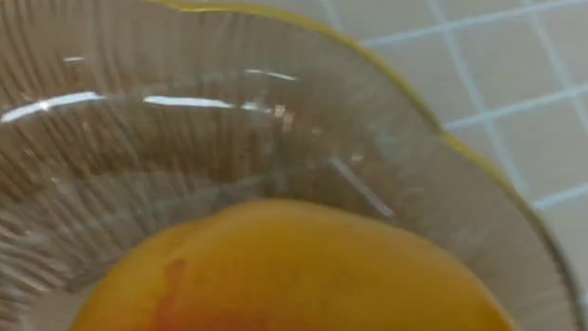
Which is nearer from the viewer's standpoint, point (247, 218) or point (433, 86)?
point (247, 218)

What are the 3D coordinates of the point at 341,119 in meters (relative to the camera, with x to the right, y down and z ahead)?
(0.016, -0.015, 0.287)

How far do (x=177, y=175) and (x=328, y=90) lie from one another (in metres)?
0.057

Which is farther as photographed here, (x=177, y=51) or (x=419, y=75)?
(x=419, y=75)

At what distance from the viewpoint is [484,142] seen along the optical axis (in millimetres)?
342

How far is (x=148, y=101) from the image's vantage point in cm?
26.4

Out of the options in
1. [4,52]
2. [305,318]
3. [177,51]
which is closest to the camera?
[305,318]

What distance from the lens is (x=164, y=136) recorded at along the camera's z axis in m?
0.269

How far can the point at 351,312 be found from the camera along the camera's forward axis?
0.103 metres

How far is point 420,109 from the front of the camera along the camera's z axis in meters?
0.288

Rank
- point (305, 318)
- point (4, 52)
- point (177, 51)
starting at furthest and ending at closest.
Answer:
point (177, 51) > point (4, 52) > point (305, 318)

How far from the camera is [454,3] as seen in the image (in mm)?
369

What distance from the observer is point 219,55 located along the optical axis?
27.1 cm

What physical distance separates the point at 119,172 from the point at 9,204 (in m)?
0.035

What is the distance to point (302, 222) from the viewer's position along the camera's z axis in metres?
0.116

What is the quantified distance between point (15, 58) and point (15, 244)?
5.3 centimetres

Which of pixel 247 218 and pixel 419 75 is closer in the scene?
pixel 247 218

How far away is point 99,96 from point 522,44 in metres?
0.200

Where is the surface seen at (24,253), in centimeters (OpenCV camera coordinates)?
(-7.9, 2.6, 24.6)

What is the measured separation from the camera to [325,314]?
0.335ft

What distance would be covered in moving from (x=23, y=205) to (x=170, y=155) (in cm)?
4.9

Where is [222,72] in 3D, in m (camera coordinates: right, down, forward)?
(-0.023, -0.029, 0.273)
